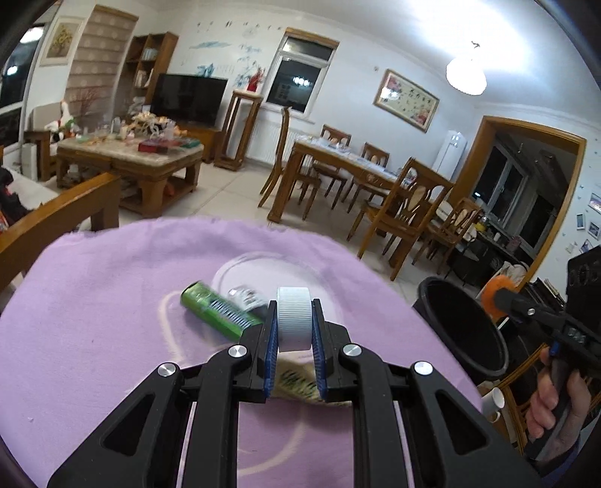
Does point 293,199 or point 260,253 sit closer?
point 260,253

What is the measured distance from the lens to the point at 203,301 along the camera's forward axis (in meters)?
0.193

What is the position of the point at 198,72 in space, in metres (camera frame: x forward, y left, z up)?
(2.582, 1.502, 2.767)

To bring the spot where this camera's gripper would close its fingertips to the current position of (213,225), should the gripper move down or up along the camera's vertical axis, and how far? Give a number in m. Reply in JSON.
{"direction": "up", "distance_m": 0.071}

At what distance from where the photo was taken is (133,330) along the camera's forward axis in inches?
6.61

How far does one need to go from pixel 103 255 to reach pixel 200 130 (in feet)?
10.231

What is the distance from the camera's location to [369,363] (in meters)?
0.066

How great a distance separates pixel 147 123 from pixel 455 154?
394.5cm

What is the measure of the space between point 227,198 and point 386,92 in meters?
2.800

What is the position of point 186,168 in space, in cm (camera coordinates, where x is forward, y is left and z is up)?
(191.3, 101.9, 77.1)

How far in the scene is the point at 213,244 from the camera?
0.296 metres

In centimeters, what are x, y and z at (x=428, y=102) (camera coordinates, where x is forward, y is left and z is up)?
(265.5, -209.1, 233.7)

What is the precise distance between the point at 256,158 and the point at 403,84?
260.8 centimetres

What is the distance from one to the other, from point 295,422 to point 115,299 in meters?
0.206

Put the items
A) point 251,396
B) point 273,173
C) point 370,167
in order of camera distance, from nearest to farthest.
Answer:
point 251,396 < point 370,167 < point 273,173

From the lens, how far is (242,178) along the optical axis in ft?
9.279

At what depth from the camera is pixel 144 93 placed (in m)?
2.468

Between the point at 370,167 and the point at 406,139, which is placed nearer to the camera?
the point at 370,167

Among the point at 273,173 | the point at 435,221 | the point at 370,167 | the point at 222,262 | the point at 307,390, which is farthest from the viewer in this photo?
the point at 435,221

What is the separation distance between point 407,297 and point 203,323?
6.453 feet

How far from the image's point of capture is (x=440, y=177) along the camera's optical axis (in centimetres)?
141.1

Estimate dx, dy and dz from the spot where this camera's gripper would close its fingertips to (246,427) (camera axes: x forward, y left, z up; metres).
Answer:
(0.009, 0.038, -0.103)

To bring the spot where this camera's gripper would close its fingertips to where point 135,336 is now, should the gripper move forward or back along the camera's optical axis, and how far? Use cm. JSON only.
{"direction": "forward", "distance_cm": 3.4}

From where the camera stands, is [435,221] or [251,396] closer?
[251,396]

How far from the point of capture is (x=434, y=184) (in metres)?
1.473

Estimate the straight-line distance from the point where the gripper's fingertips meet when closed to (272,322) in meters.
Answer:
0.036

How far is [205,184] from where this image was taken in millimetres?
2306
